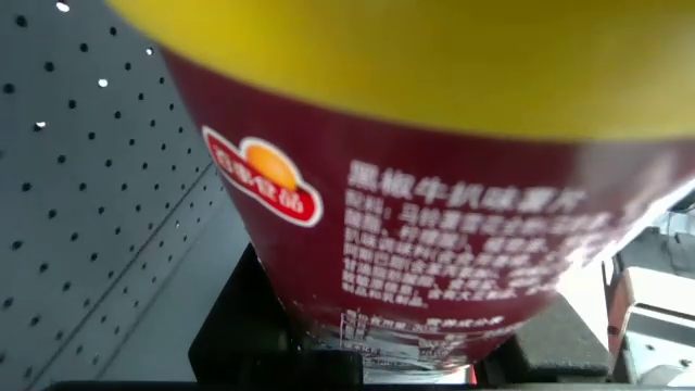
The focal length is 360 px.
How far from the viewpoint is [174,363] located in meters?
0.272
